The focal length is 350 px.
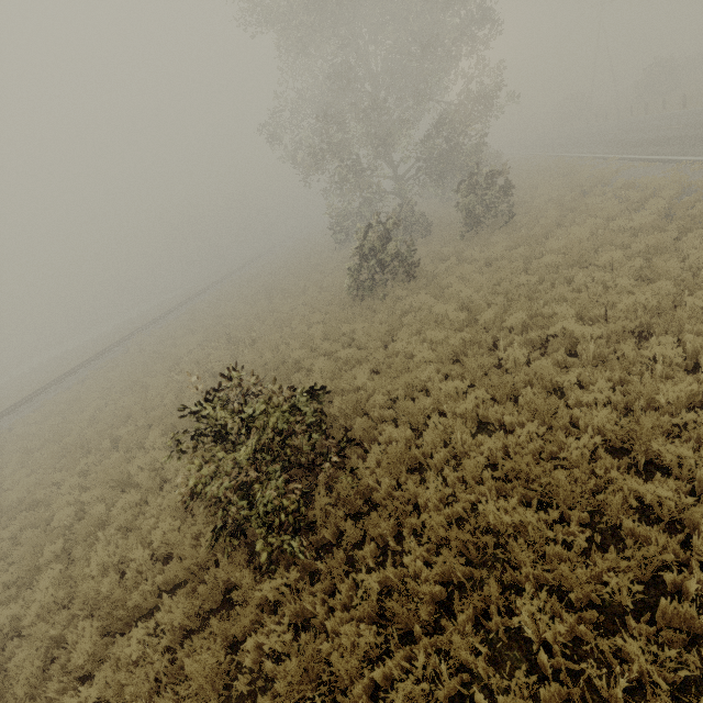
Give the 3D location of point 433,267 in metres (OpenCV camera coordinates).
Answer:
(3.48, -3.58, 14.96)

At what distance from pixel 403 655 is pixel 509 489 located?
8.54ft

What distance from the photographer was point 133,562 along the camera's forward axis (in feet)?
21.2

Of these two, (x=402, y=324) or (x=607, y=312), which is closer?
(x=607, y=312)

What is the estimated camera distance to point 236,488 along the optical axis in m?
4.86

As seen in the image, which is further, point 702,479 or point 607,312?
point 607,312

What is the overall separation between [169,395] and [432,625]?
40.9 feet

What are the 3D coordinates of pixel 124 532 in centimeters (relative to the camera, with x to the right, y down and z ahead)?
(-518, 413, 803)

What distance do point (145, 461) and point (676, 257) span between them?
14.8m

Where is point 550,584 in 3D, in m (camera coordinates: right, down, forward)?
(2.38, 2.79, 4.20)

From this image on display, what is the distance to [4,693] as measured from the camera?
5.42 m

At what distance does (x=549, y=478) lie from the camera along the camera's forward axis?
522 centimetres

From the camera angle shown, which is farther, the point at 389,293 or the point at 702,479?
the point at 389,293

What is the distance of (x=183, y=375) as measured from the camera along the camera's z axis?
15.4 meters

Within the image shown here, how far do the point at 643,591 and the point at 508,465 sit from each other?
1852 mm

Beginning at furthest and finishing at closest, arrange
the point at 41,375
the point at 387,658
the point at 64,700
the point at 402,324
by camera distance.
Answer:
1. the point at 41,375
2. the point at 402,324
3. the point at 64,700
4. the point at 387,658

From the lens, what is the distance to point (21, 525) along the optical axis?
9.49 meters

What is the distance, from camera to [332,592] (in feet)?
16.9

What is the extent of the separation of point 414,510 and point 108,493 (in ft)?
27.6

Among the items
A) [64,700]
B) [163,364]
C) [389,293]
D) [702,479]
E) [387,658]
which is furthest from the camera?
[163,364]

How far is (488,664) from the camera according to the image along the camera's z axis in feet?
12.5

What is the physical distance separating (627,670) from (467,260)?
13544 mm

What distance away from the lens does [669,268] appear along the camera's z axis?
826 centimetres
